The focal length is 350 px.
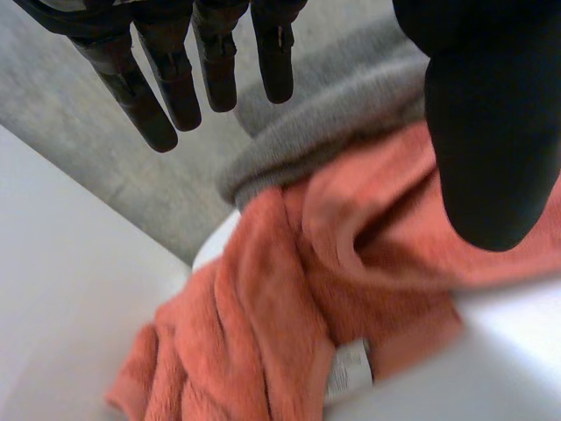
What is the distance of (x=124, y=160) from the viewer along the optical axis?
0.455m

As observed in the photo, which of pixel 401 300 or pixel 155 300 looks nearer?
pixel 401 300

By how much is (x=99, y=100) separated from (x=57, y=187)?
121 millimetres

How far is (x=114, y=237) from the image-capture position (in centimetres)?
40.1

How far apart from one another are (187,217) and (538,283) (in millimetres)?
435

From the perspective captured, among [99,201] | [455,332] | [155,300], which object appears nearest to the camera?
[455,332]

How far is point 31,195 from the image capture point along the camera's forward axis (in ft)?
1.098

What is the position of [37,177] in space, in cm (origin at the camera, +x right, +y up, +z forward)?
(-26.0, 3.8, 36.3)

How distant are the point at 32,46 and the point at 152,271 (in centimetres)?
28.9

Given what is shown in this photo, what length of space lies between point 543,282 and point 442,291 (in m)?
0.044

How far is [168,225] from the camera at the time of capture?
501 mm

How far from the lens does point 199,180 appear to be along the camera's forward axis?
1.617ft

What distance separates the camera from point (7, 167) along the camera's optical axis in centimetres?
33.4

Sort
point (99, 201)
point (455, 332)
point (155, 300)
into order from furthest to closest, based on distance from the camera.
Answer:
point (99, 201) → point (155, 300) → point (455, 332)

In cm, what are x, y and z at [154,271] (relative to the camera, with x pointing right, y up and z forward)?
(-15.0, -6.9, 40.7)

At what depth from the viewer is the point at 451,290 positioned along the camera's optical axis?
0.177 metres

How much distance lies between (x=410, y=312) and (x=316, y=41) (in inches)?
16.51

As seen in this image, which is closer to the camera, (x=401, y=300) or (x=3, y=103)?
(x=401, y=300)

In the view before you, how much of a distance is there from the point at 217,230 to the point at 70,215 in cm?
19.1

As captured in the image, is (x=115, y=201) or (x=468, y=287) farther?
(x=115, y=201)

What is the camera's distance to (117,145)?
1.464 feet

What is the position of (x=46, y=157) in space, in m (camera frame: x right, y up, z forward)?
(-0.294, 0.070, 0.427)

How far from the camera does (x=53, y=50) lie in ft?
1.290
